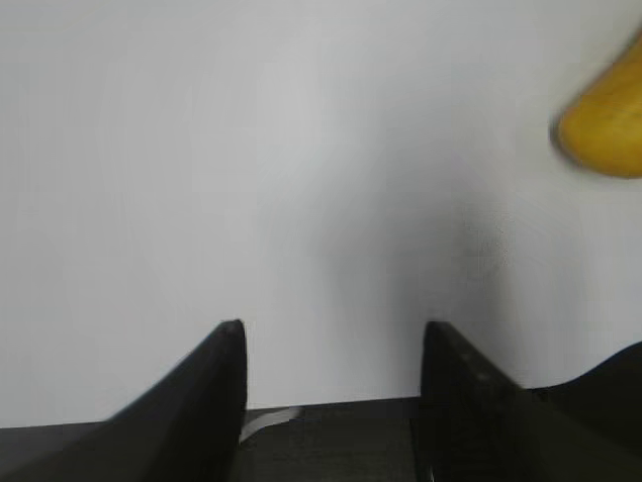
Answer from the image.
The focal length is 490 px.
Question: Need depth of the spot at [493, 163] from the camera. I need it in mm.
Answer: approx. 266 millimetres

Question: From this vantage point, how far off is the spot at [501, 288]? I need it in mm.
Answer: approx. 283 millimetres

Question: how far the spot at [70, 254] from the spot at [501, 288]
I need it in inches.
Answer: approx. 9.9 inches

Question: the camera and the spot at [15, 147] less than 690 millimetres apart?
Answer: yes

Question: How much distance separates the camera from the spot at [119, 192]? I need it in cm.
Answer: approx. 28.6 centimetres

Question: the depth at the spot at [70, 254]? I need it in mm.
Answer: approx. 296 millimetres

